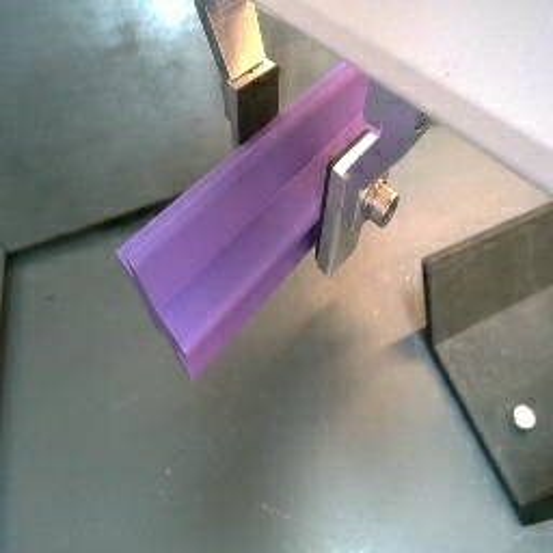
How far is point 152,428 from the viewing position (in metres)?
0.189

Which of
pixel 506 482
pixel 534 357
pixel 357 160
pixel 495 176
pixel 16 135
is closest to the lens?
pixel 357 160

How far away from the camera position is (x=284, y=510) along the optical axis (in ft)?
0.560

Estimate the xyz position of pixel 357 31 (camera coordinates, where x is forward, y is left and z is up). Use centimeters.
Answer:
(6.7, -1.8, 3.7)

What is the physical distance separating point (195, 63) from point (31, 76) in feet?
0.361

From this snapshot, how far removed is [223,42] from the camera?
0.131m

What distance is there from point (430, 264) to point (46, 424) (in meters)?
0.230

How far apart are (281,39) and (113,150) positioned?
0.143 meters

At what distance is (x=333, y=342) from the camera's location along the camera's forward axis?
0.697ft

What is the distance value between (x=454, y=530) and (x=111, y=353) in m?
0.204

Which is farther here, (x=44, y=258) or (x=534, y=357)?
(x=44, y=258)

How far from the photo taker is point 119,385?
0.200 meters

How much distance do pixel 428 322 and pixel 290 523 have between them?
0.383ft

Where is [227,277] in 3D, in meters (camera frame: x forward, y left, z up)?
(0.120, 0.015, 0.000)

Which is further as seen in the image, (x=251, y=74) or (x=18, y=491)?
(x=18, y=491)

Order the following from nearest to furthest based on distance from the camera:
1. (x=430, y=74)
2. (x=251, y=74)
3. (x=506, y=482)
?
(x=430, y=74), (x=251, y=74), (x=506, y=482)

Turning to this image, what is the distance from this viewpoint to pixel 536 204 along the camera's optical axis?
0.264 meters

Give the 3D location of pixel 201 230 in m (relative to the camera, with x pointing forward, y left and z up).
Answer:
(0.119, 0.024, 0.013)

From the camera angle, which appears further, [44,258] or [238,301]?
[44,258]

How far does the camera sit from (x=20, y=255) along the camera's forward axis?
0.800ft

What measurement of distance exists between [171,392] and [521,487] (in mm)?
188

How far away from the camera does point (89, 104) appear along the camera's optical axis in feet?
0.777

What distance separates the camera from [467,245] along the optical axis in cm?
19.9
